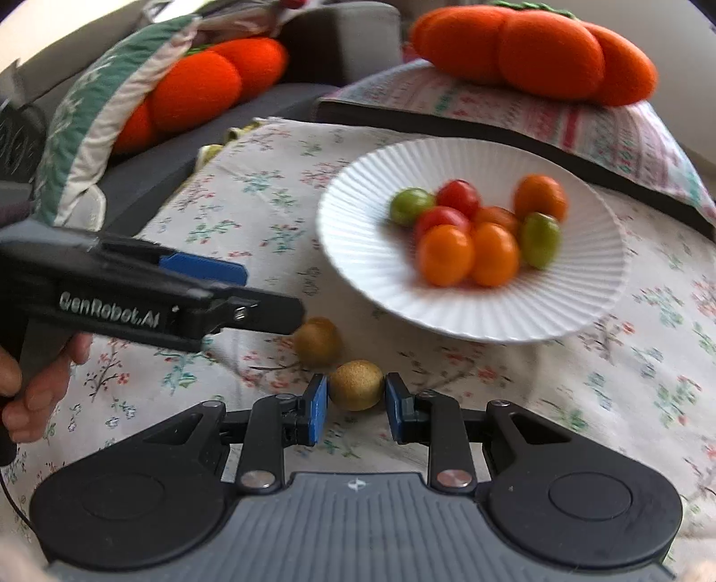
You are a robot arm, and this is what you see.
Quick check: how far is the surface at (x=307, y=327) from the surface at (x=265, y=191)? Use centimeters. 20.2
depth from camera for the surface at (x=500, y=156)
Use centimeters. 25.3
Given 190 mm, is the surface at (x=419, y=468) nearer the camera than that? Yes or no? yes
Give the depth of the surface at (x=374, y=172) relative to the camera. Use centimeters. 25.2
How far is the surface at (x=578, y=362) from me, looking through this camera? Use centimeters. 16.4
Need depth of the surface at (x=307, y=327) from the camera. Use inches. 7.2
